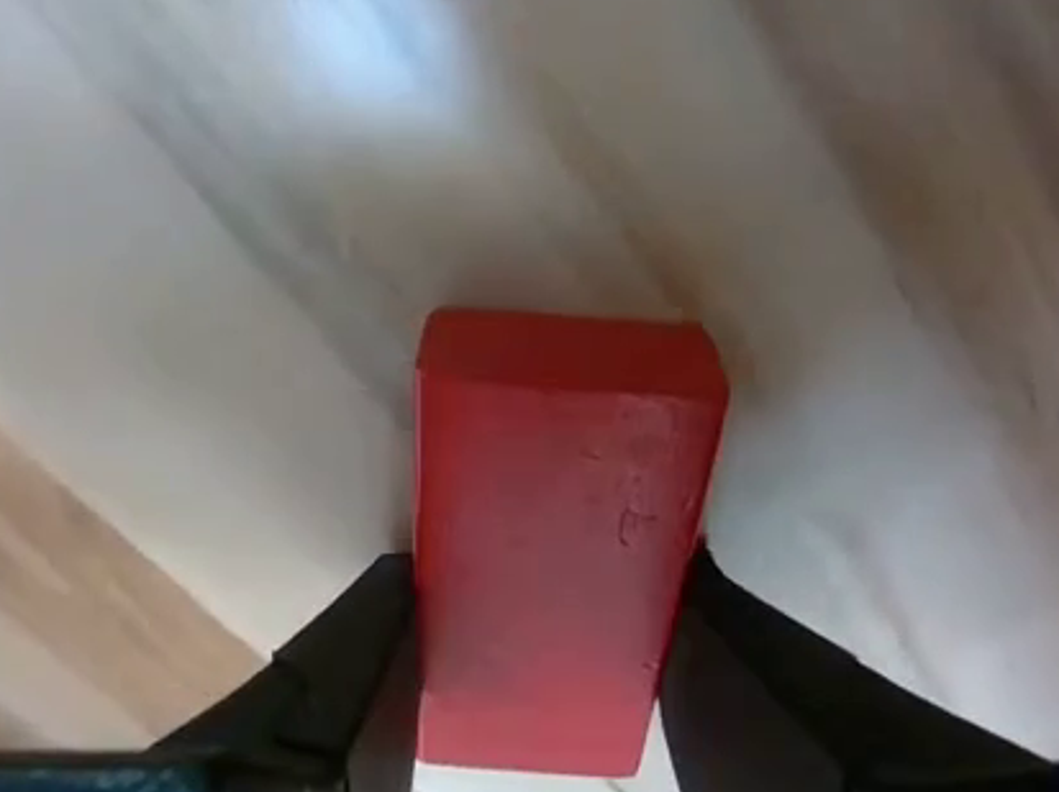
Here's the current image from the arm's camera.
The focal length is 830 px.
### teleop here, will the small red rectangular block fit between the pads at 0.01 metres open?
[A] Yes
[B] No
B

